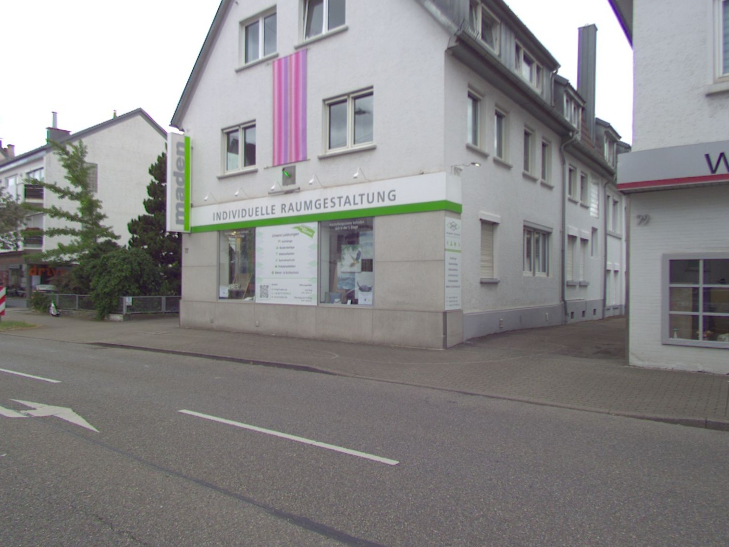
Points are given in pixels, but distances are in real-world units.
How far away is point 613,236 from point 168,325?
2087cm

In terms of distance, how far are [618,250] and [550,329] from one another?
13.0m

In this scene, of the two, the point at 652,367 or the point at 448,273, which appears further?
the point at 448,273

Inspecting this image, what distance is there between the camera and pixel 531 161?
656 inches

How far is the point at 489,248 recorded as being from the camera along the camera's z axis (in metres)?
13.9

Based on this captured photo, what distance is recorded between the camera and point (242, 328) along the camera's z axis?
15.1m

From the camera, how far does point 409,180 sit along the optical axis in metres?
12.0

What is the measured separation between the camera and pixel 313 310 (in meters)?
13.6

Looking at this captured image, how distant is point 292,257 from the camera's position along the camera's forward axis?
14.1 meters

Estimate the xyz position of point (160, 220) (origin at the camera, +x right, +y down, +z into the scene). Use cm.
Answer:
(-862, -216, 2138)

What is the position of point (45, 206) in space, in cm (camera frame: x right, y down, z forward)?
(-1879, -382, 2927)

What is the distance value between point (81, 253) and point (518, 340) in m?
23.3

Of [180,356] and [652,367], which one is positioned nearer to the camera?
[652,367]

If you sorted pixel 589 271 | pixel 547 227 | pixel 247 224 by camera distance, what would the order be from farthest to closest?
pixel 589 271
pixel 547 227
pixel 247 224

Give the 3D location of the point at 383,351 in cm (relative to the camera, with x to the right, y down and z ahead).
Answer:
(39, 164, 1128)

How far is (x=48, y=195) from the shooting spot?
96.6 feet

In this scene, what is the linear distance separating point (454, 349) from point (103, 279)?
15288 mm

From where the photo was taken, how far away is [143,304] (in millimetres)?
20951

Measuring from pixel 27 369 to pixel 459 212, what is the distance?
30.6ft

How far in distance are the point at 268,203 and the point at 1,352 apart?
7.51 meters

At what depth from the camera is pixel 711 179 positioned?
8.37 metres

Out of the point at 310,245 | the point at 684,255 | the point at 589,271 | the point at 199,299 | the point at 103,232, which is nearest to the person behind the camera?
the point at 684,255

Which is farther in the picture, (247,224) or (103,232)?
(103,232)
